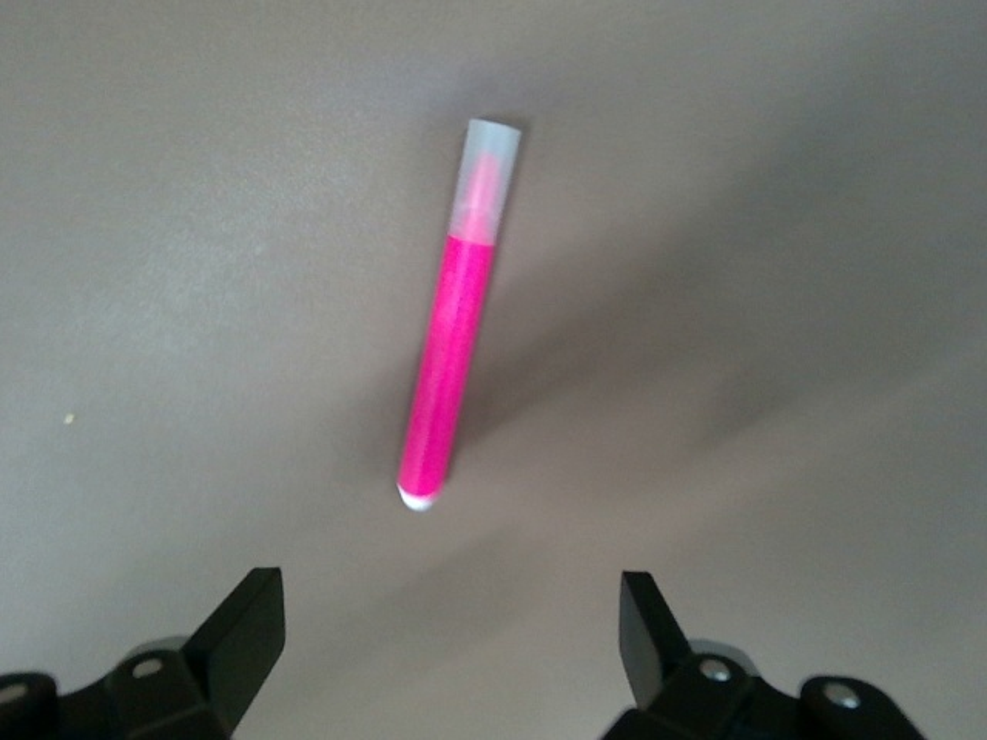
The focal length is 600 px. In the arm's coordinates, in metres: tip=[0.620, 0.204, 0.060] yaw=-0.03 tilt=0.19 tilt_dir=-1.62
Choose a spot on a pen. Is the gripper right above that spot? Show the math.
Pen: pixel (454, 359)
Going straight down, the gripper lands at: (467, 478)
Error right in the image ≈ -0.003 m
Error up in the image ≈ 0.049 m
Image right, in the arm's axes = (cos(yaw), sin(yaw)) = (cos(-0.03), sin(-0.03)) = (1.000, -0.030)
Image up, in the arm's axes = (-sin(yaw), cos(yaw)) = (0.030, 1.000)
Move = error right × image right + error up × image up = -0.003 × (1.000, -0.030) + 0.049 × (0.030, 1.000) = (-0.002, 0.049) m
New position = tip + move = (0.620, 0.204) + (-0.002, 0.049) = (0.618, 0.253) m
Length of the move = √((-0.002)² + 0.049²) = 0.049 m
Lined up (within 0.02 m)? 0.049 ≥ 0.02, so no
